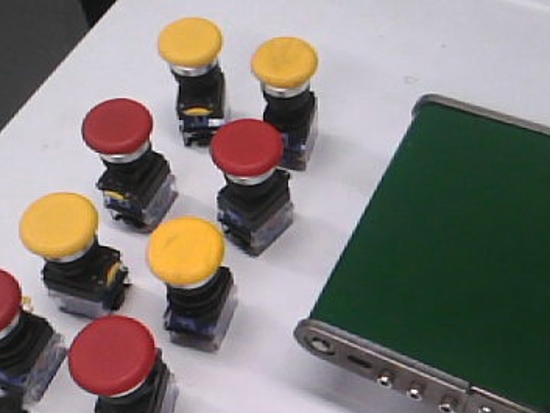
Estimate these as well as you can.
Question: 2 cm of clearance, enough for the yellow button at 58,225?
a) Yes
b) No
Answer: b

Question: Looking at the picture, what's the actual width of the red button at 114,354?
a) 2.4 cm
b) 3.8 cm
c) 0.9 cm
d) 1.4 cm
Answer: b

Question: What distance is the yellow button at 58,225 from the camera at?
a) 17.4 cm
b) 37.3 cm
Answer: b

